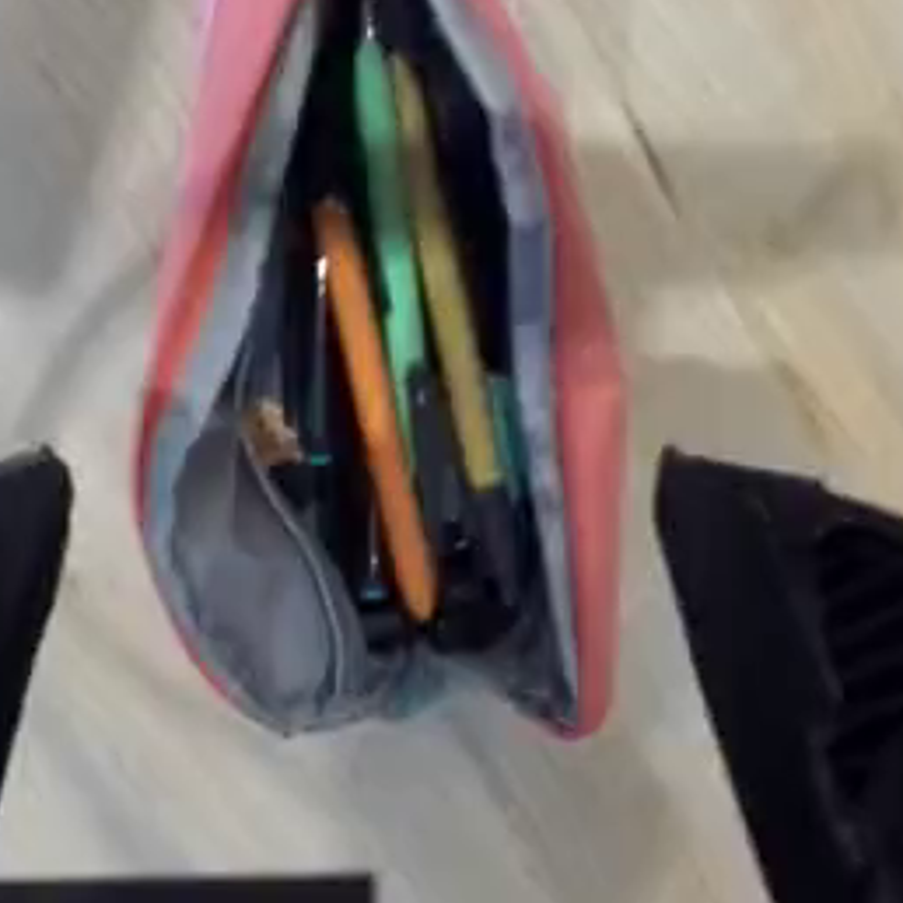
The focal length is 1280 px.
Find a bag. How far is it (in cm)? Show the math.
Location: (194, 316)
Edge pixels: (168, 261), (598, 267)
Size in the image = √((598 − 168)² + (267 − 261)²) = 430 px
True size ≈ 9.5 cm
Depth = focal length × true size ÷ size in the image = 1280 × 9.5 ÷ 430 = 28.3 cm
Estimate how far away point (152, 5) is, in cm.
35.4
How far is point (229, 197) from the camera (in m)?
0.276
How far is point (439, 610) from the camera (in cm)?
35.0
